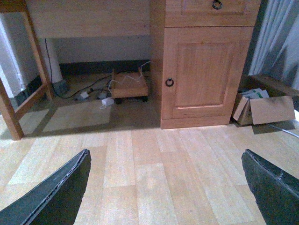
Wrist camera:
which one closer to camera, the point at [46, 108] or the point at [72, 134]? point at [72, 134]
what is distance of the cabinet door located at [205, 70] to the camera
(in centimetres) A rough figure will do. Number only. 93
For the point at [229, 140] and the point at [160, 122], which is farther from the camera? point at [160, 122]
